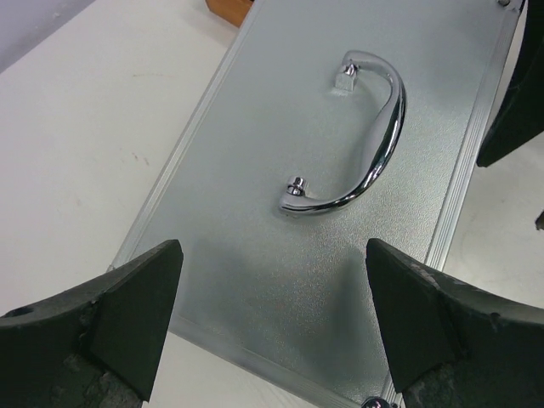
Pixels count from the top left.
Which is further off, the surface at (x=290, y=229) or the surface at (x=506, y=286)? the surface at (x=506, y=286)
What is the distance between the camera and the surface at (x=255, y=168)? Give it in millimeters. A rough figure will do. around 180 mm
What's the z-distance of the surface at (x=65, y=352) from the camera? Give it in millimeters. A rough figure will do. around 67 mm
distance camera the surface at (x=291, y=113)
Give it in millimeters. A rough figure will do. around 188 mm
is the surface at (x=85, y=390) behind the surface at (x=275, y=238) depth-wise
Write 1 for yes and 0 for no. 0
Can you estimate how far the surface at (x=506, y=286) is from the surface at (x=65, y=352)? Give it in millimeters. A rough figure will do. around 332 mm
Tell me the distance between the surface at (x=275, y=238) and the surface at (x=291, y=113). Give it in millimeters. A rough figure will do. around 72 mm
